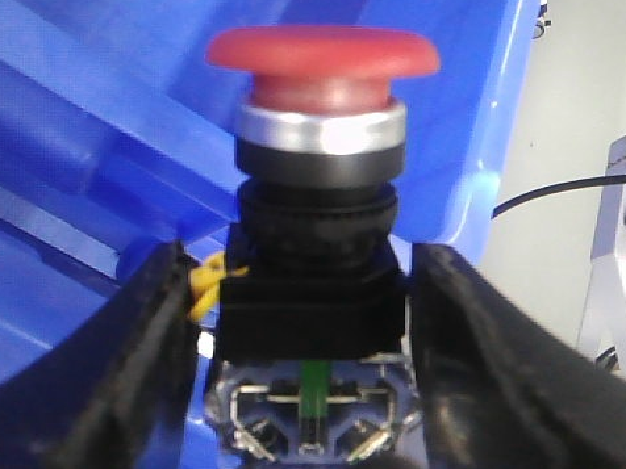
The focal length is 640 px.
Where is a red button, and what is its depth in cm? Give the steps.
Location: (332, 71)
Edges: (227, 67), (428, 73)
Apparent size = √((428 − 227)² + (73 − 67)²) = 201 px
Actual size ≈ 3.1 cm
Distance from the camera = focal length × actual size / apparent size = 640 × 3.1 / 201 = 9.9 cm
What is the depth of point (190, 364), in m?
0.112
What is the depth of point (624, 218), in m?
0.491
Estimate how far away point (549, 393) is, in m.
0.071
